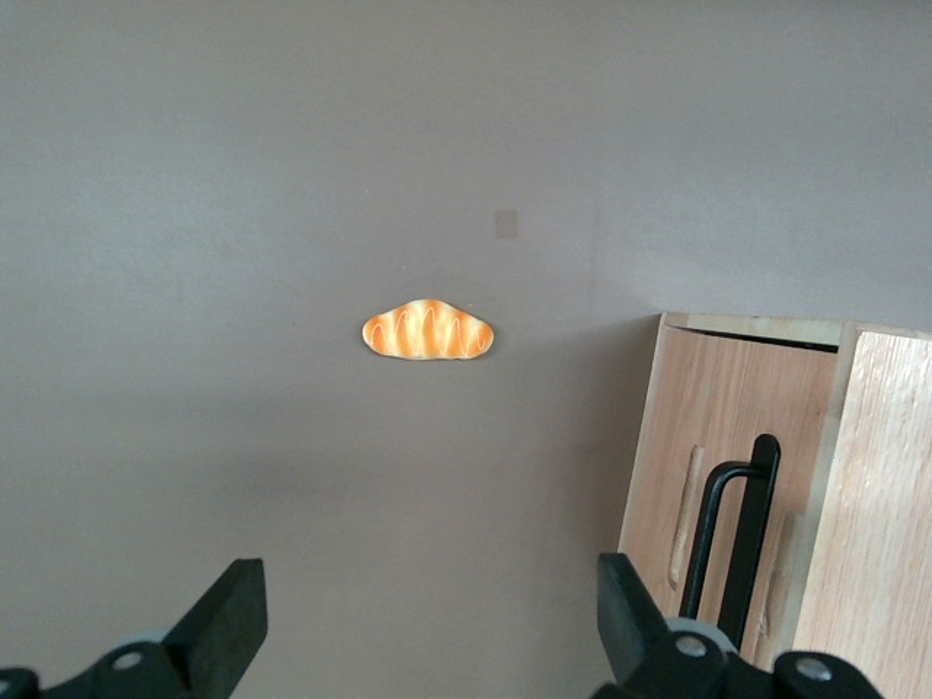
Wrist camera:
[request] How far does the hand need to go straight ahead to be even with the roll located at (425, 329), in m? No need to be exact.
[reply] About 0.42 m along the axis.
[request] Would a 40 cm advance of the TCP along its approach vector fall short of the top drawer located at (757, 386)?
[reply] Nope
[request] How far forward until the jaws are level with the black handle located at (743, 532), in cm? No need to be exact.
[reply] Close to 18 cm.
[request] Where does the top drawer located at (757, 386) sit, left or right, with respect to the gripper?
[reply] Right!
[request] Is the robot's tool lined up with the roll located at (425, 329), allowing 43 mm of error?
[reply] Yep
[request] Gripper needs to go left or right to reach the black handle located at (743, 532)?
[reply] My answer: right.
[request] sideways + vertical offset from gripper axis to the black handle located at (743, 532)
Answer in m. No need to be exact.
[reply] Go 0.19 m to the right and 0.09 m down.
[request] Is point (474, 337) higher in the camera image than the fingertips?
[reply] Yep.
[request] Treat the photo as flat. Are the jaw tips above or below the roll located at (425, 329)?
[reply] The jaw tips appear below the roll located at (425, 329) in the photo.
